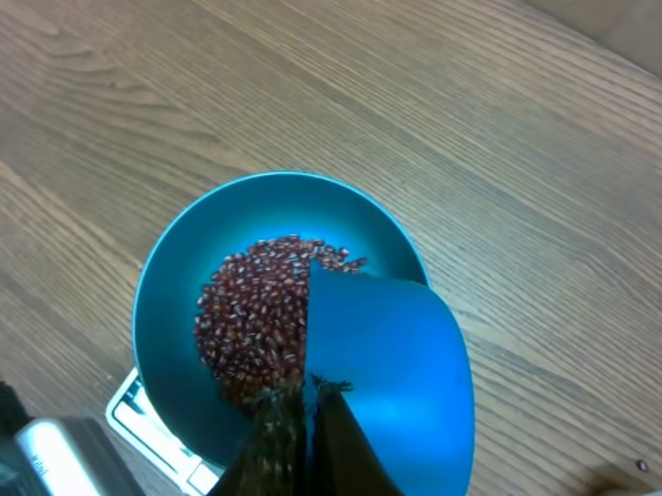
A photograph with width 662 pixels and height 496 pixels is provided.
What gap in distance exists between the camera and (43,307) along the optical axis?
347mm

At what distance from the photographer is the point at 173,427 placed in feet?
0.768

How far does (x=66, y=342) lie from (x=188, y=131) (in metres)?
0.195

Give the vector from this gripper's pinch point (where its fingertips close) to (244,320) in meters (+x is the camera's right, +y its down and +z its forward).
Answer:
(-0.053, 0.013, 0.194)

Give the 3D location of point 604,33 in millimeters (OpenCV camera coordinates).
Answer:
(226, -178, 373)

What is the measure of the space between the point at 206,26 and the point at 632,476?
48.7 cm

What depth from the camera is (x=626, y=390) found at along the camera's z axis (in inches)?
13.09

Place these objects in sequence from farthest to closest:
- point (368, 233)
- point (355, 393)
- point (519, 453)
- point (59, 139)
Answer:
point (59, 139), point (519, 453), point (368, 233), point (355, 393)

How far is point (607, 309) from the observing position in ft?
1.125

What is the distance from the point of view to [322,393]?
0.088 m

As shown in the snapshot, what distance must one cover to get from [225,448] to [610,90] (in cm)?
39.9

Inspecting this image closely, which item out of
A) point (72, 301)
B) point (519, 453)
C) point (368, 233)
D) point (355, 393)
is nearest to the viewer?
point (355, 393)

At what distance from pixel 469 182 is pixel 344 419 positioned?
31.7 cm

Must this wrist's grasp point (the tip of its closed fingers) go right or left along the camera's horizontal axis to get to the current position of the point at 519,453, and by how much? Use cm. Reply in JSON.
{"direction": "right", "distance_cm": 13.9}

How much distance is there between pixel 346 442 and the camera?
0.220ft

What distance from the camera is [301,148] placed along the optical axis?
36.8 cm

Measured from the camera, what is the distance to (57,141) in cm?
37.1

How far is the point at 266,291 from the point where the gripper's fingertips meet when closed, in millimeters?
203

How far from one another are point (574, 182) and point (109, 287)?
1.245 ft

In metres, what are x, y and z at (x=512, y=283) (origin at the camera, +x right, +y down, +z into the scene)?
(0.139, 0.027, 0.347)

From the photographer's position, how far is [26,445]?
0.356ft

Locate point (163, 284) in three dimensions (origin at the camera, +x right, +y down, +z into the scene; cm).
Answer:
(-10.0, 2.2, 26.5)

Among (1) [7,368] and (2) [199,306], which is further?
(1) [7,368]

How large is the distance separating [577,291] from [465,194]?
0.111 metres

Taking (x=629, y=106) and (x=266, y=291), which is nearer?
(x=266, y=291)

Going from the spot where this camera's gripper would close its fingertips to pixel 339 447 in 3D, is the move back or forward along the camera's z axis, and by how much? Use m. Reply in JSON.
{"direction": "back", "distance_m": 0.029}

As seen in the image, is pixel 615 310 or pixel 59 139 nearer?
pixel 615 310
